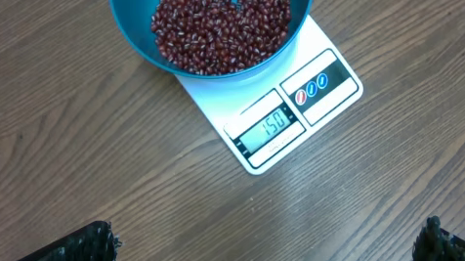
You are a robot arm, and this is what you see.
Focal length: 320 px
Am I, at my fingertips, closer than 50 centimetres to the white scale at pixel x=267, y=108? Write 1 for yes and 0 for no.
1
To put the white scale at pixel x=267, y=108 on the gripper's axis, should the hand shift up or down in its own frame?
down
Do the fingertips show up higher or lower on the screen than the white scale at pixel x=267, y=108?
lower
